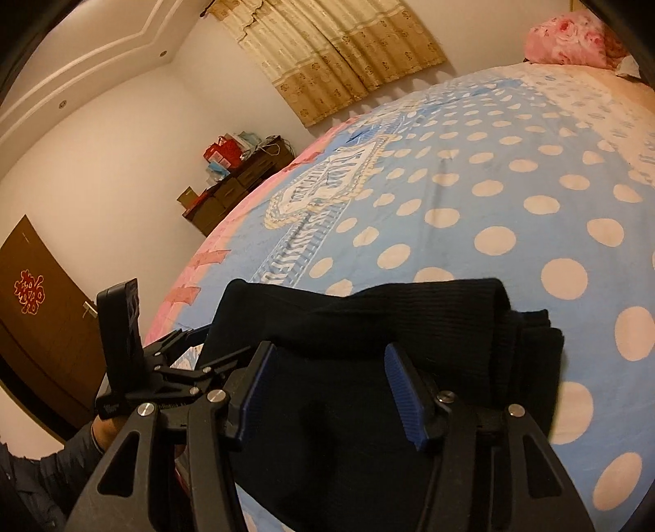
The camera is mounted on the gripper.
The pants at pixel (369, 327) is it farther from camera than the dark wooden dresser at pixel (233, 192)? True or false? False
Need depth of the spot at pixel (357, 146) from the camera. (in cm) 57.3
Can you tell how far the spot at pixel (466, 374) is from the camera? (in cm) 9.1
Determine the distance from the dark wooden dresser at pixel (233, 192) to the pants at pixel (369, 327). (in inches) 82.9
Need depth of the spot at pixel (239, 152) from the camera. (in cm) 232.2
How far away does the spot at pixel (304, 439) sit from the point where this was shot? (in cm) 12.0
